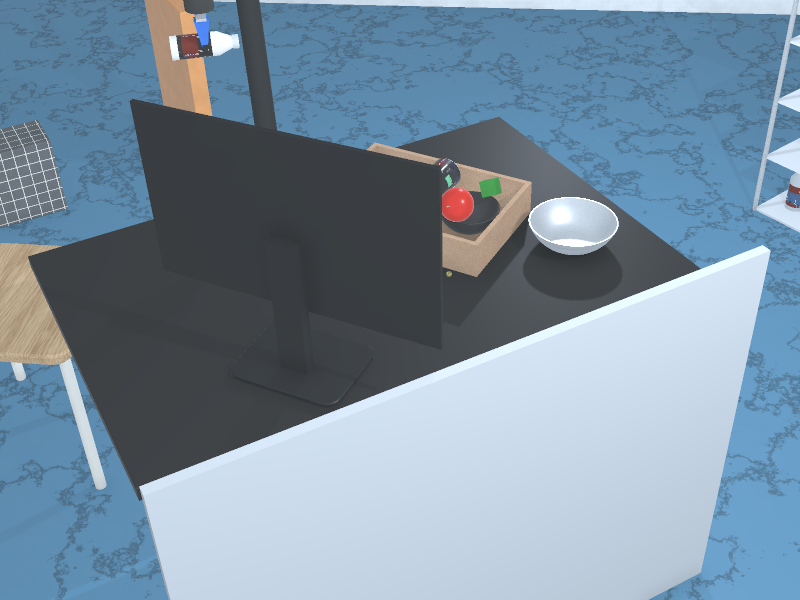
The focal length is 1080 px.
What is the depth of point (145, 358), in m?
1.961
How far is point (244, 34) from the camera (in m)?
2.037
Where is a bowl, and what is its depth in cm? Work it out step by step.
Position in the image: (573, 225)
Edge pixels: (530, 226), (617, 226)
Size in pixels = 617 - 530 = 87 px
Physical size ≈ 17.5 cm
Depth = focal length × physical size / size in pixels = 1080 × 17.5 / 87 = 217.2 cm
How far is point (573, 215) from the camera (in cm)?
224.8
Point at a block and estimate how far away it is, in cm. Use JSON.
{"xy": [490, 187], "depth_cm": 223.1}
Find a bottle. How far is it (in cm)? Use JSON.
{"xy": [195, 48], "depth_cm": 229.5}
